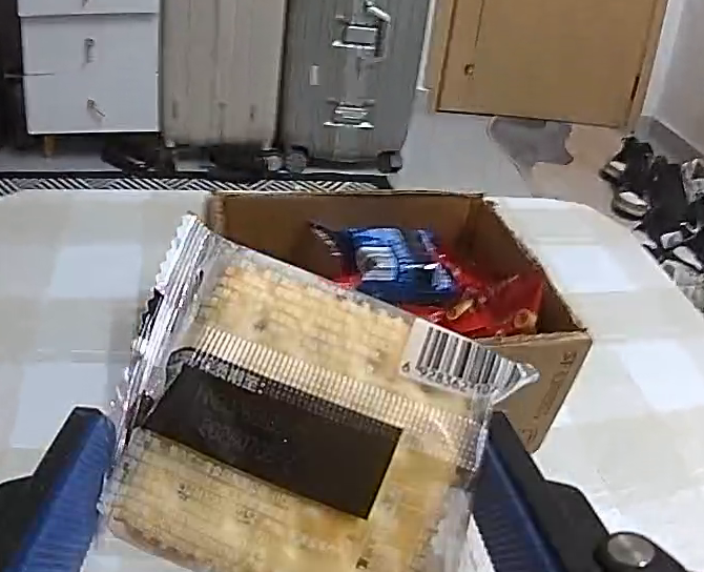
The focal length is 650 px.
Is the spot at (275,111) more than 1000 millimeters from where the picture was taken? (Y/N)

Y

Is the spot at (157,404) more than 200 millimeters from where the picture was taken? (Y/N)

N

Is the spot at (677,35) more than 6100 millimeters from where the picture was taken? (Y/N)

N

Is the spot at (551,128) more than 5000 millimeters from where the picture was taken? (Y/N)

N

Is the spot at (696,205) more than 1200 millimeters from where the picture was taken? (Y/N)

Y

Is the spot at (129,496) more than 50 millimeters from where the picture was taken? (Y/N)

Y

